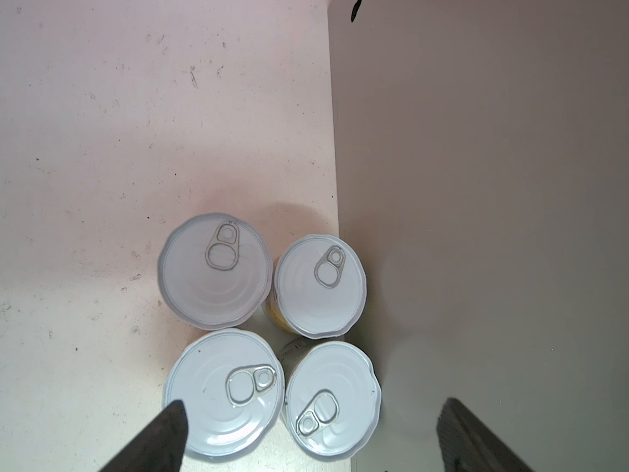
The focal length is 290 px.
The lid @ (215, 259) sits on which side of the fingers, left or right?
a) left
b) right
a
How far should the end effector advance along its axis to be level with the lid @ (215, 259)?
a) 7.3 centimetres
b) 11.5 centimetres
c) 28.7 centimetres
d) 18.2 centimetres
b
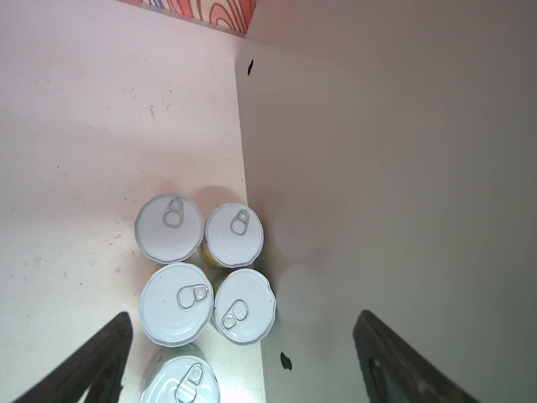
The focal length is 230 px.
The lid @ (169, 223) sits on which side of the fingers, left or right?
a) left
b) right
a
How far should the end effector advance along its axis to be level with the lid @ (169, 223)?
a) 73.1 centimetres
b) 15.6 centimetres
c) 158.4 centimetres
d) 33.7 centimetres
b
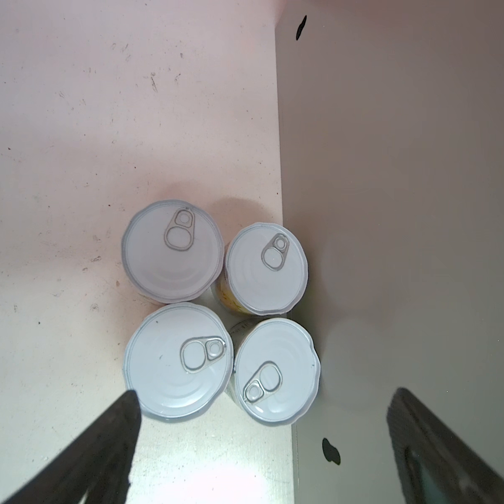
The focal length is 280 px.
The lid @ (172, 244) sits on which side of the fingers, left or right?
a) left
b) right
a
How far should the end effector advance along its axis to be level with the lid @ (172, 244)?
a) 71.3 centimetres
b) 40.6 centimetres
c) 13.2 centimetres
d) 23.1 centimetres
c
